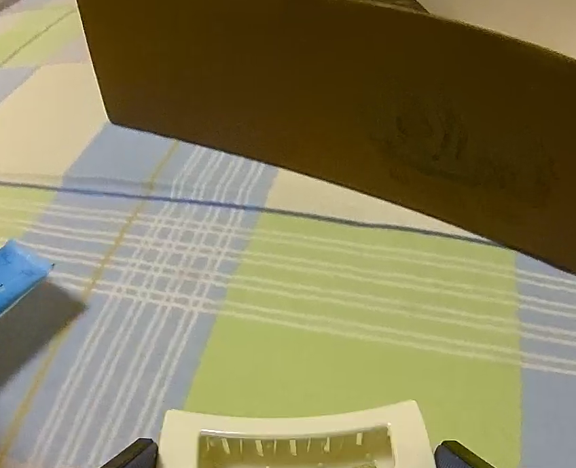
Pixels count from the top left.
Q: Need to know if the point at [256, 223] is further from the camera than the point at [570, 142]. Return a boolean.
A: true
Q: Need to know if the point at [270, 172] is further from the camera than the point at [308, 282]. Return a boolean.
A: true
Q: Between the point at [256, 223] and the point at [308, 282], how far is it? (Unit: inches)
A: 2.1
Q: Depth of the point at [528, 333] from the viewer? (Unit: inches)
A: 9.0
